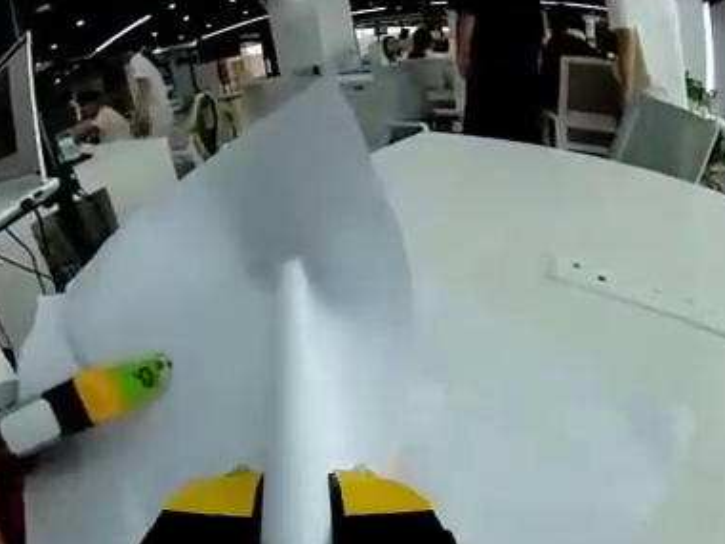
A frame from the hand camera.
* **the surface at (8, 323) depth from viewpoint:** 48 in
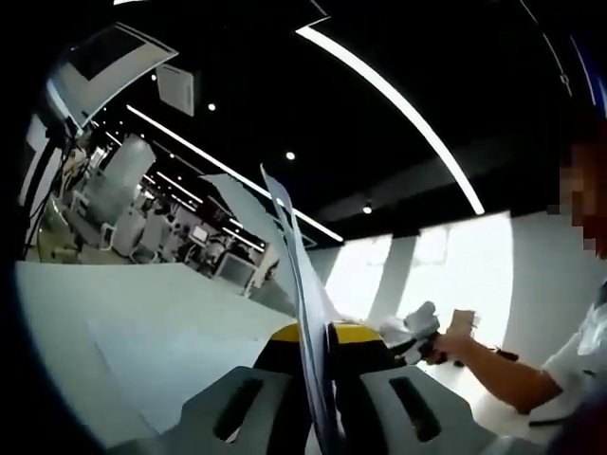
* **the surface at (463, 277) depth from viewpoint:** 87 in
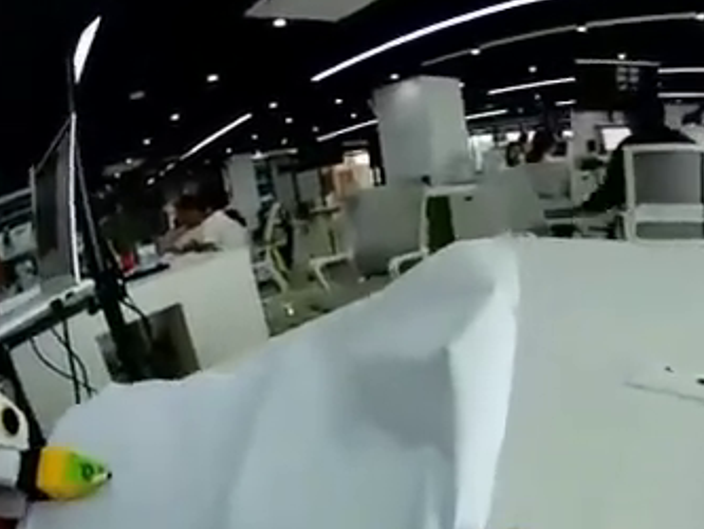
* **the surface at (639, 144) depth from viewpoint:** 67 in
